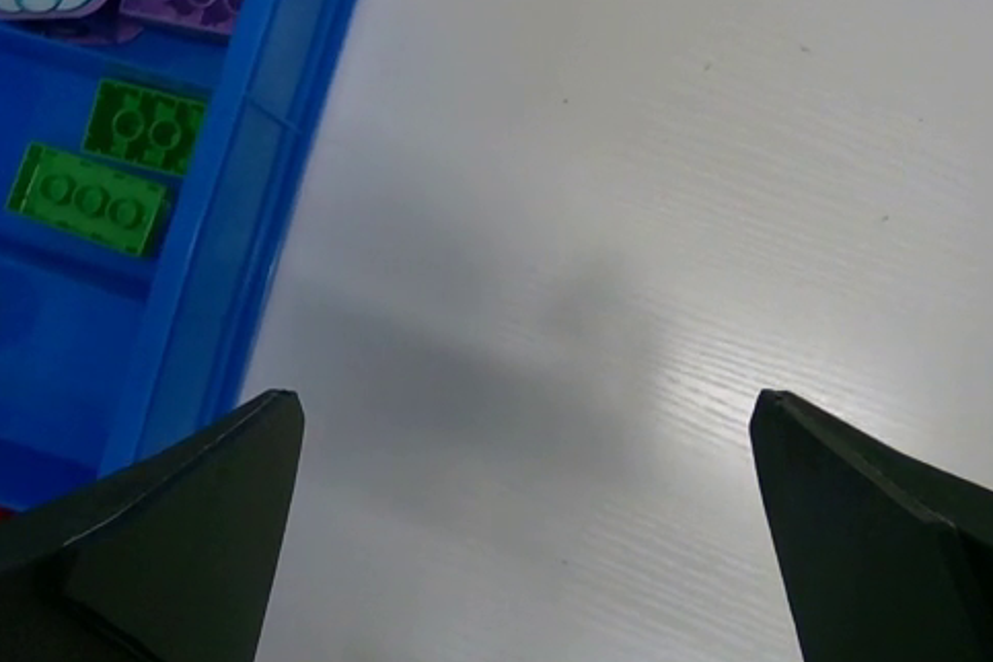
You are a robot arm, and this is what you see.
1. Which way should the blue tray @ <109, 354> be pushed to move it toward the middle of the photo, right or left? Format: JSON
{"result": "right"}
2. For a narrow frame that holds only half the photo, left or right, which half should go in so the part of the blue tray @ <109, 354> is excluded? Format: JSON
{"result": "right"}
3. Where would you grab the green lego @ <83, 198>, its right or left side, to pull it in toward the middle of the image? Format: JSON
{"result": "right"}
